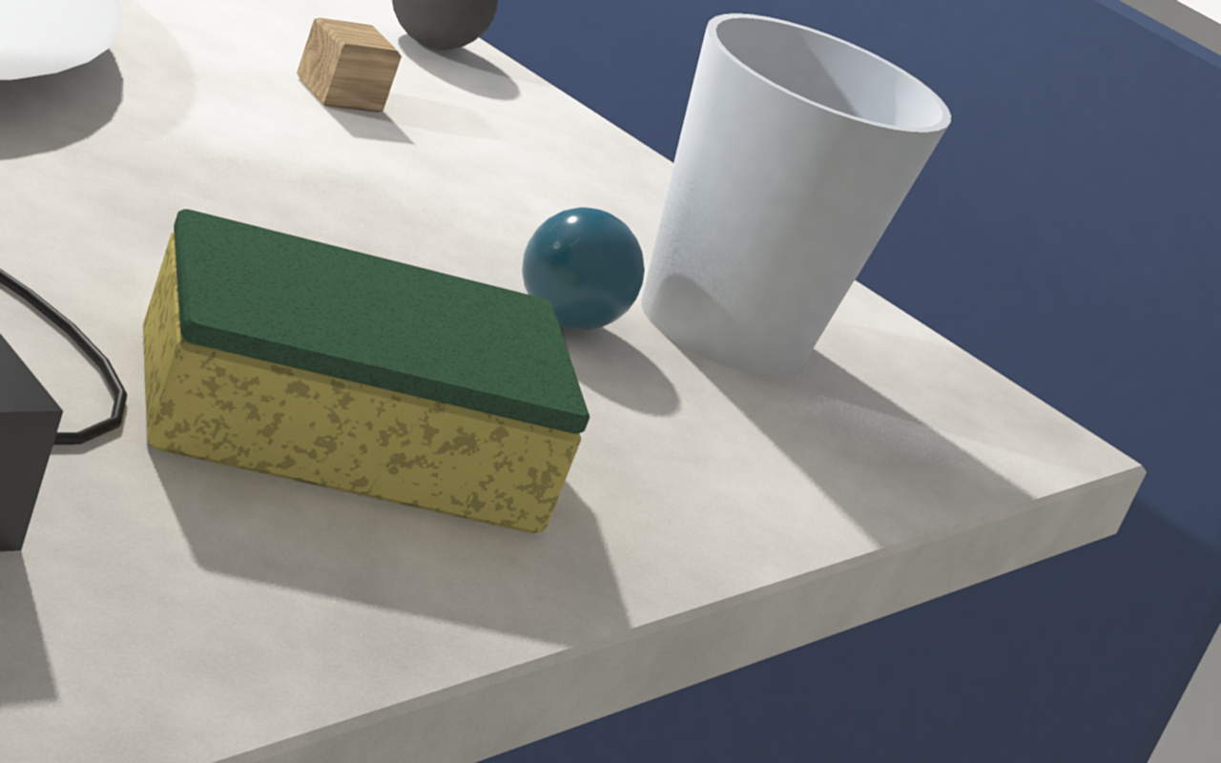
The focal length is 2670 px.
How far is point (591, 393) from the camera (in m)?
0.831
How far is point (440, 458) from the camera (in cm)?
71.7
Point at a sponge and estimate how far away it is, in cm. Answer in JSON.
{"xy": [359, 374], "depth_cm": 70.1}
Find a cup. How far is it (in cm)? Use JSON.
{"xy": [781, 189], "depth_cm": 85.3}
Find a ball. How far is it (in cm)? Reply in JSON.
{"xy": [584, 267], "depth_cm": 84.5}
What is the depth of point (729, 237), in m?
0.866
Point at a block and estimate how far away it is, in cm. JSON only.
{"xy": [348, 65], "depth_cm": 96.5}
